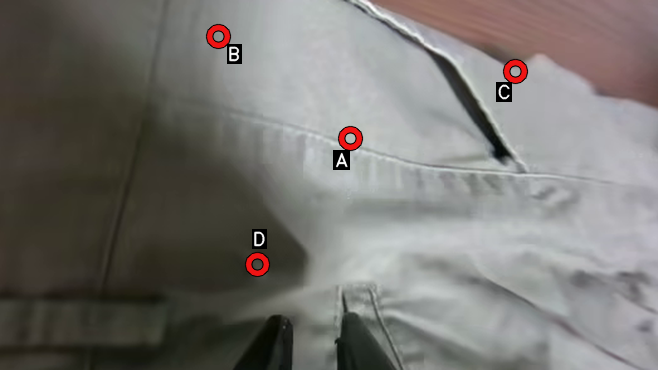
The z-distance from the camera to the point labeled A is 18.2 cm.
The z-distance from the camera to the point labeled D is 15.0 cm.
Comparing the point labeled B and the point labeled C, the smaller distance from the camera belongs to the point labeled B.
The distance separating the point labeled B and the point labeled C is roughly 20.5 cm.
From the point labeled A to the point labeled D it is 6.9 cm.
